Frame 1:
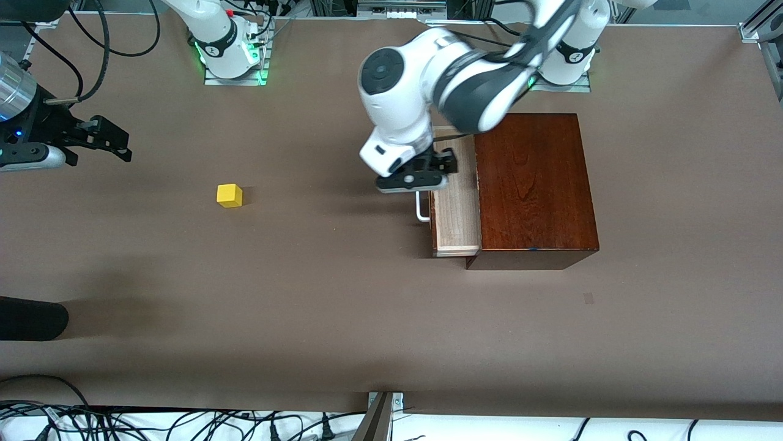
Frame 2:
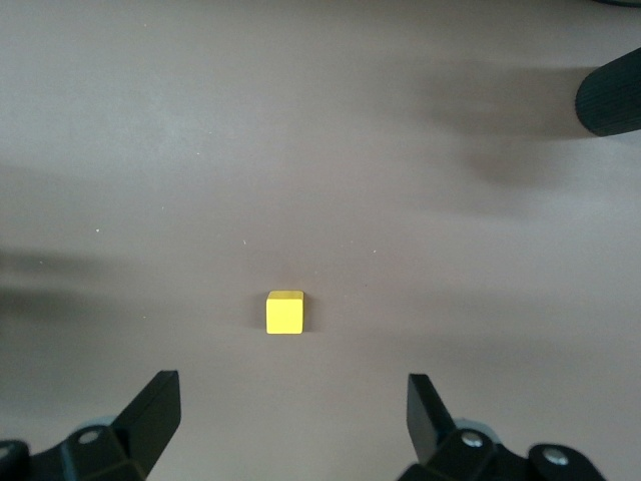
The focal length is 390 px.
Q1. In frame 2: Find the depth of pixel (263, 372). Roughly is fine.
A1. Roughly 23 in

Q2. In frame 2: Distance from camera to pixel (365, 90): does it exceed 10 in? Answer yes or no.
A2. Yes

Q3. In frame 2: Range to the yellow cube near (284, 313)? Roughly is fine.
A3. Roughly 21 in

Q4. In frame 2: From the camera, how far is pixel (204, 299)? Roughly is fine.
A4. Roughly 23 in

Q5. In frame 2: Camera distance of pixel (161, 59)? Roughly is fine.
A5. Roughly 21 in

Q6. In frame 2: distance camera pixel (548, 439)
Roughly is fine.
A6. Roughly 24 in

